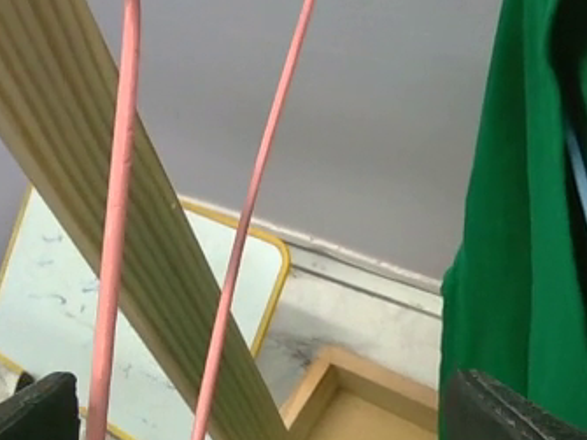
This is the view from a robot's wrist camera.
Does a forward move of 0.06 m leave the gripper's fingertips short of the green shirt at pixel column 552, row 27?
A: Yes B: No
A: Yes
Which direction must the green shirt at pixel column 552, row 27 be moved, horizontally, to be centred in the photograph?
A: left B: right
A: left
